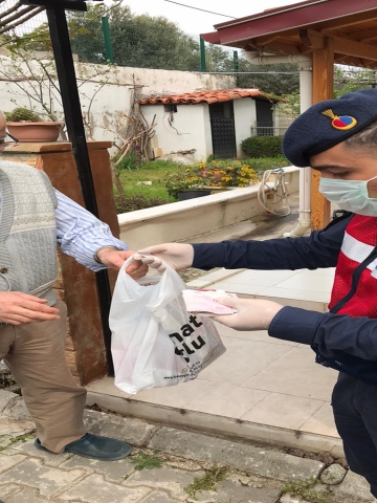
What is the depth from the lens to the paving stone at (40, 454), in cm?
252.0
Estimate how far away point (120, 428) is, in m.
2.678
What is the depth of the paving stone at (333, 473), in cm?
220.1
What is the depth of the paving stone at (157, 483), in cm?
228.5
